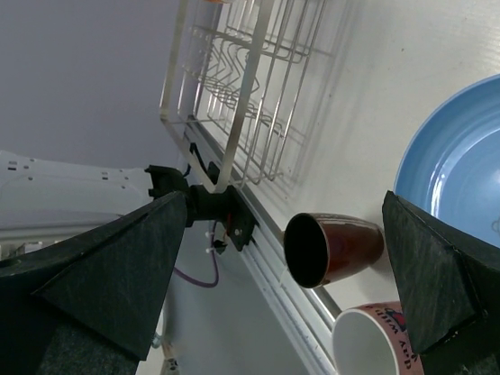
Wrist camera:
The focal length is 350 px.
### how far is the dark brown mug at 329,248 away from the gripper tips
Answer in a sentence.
Distance from the claw tips to the dark brown mug at 329,248 is estimated at 16.1 cm.

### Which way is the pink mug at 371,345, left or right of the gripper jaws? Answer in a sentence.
To line up with the pink mug at 371,345, the gripper must shift right.

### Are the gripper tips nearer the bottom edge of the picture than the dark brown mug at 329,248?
No.

